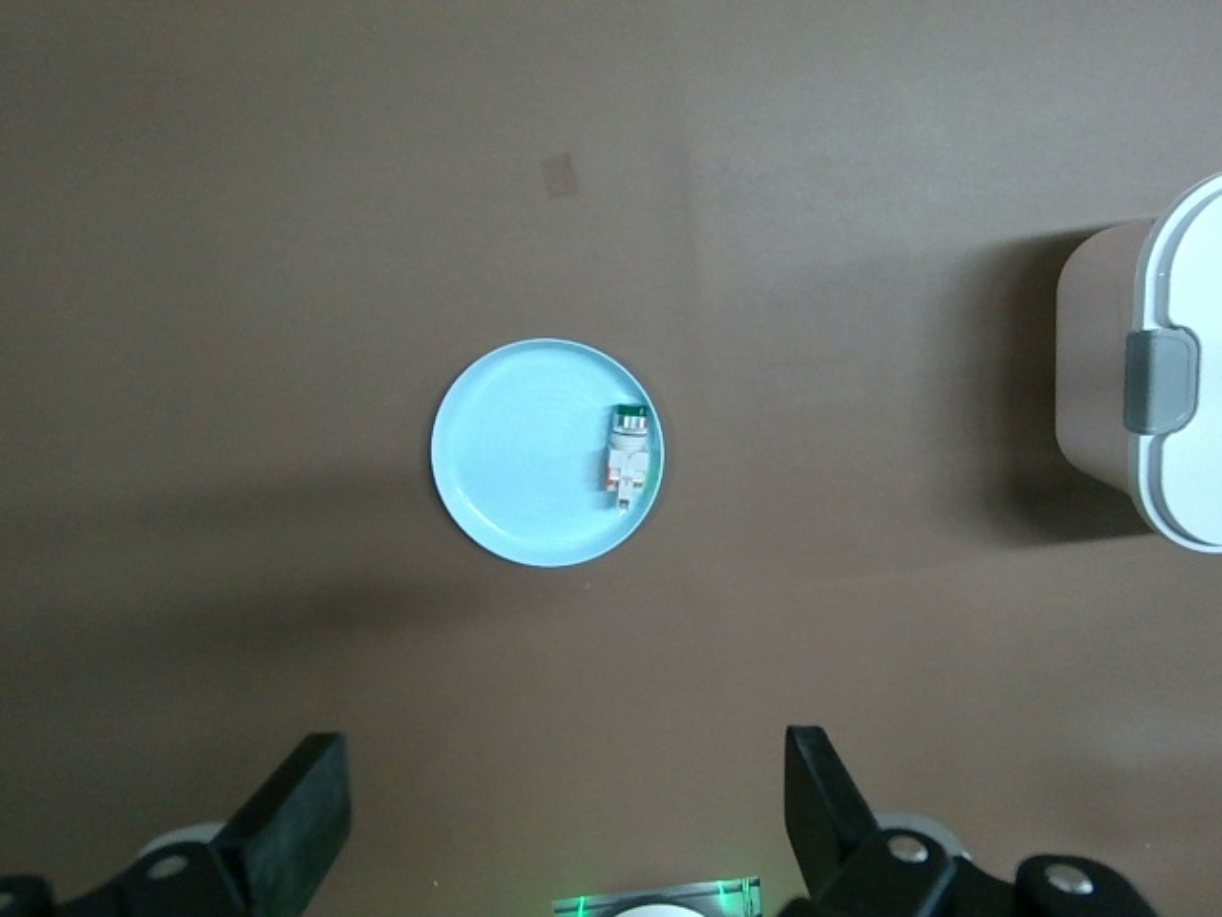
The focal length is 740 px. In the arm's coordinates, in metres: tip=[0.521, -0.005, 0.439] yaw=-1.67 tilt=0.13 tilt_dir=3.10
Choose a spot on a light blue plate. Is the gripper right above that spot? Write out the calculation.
Light blue plate: at (524, 419)
Going straight down, the gripper lands at: (599, 424)
Gap right in the picture ≈ -0.060 m
Gap up in the picture ≈ 0.005 m
Picture right, in the arm's axes = (cos(yaw), sin(yaw)) = (cos(-1.67), sin(-1.67)) = (-0.099, -0.995)
Picture up, in the arm's axes = (-sin(yaw), cos(yaw)) = (0.995, -0.099)
Move = gap right · picture right + gap up · picture up = -0.060 · (-0.099, -0.995) + 0.005 · (0.995, -0.099) = (0.011, 0.059) m
Target = tip + move = (0.521, -0.005) + (0.011, 0.059) = (0.532, 0.054) m
Distance to move = √(0.011² + 0.059²) = 0.060 m
Lined up (within 0.02 m)? 0.060 ≥ 0.02, so no
